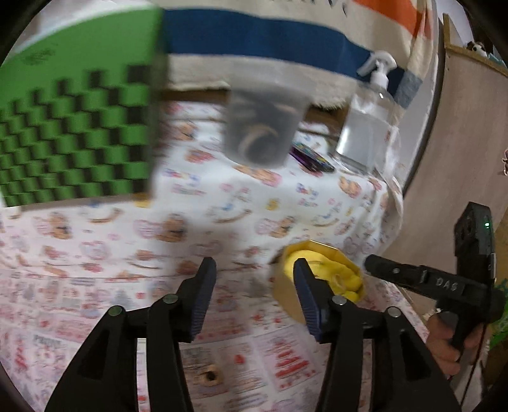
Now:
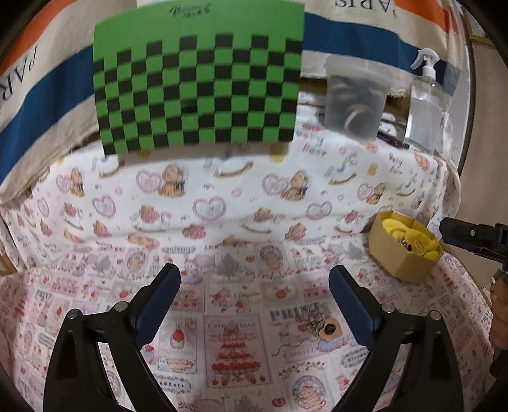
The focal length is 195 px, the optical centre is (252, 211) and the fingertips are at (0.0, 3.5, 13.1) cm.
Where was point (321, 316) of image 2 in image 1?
[203, 362]
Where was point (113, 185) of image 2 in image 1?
[19, 227]
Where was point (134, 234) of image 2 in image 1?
[47, 266]
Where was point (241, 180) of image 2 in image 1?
[114, 226]
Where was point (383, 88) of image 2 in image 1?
[297, 103]
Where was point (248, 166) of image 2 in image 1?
[117, 213]
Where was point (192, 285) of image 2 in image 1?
[91, 319]
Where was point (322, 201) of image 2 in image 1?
[209, 240]
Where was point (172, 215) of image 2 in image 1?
[68, 254]
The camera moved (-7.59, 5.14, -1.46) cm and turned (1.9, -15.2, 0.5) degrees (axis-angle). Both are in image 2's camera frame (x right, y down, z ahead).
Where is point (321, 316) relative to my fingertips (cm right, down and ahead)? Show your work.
Match in image 1: (203, 362)
Lens distortion: too large to triangulate
Estimated depth: about 16.5 cm
Right of the camera: about 6.9 cm
Down from the camera: about 10.5 cm
From the fingertips = (right, down, depth) - fingertips = (6.9, 10.5, 16.5) - (0.0, 3.5, 13.1) = (6.9, 7.0, 3.4) cm
Would closing now pinch that exact spot? no
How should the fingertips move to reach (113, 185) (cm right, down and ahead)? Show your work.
Match in image 1: (19, 227)
Lens distortion: too large to triangulate
Estimated depth: about 17.0 cm
Right of the camera: about -15.0 cm
Down from the camera: about -2.8 cm
From the fingertips = (right, down, depth) - fingertips = (-15.0, -2.8, 17.0) - (0.0, 3.5, 13.1) = (-15.0, -6.3, 3.9) cm
Would closing now pinch that exact spot? no
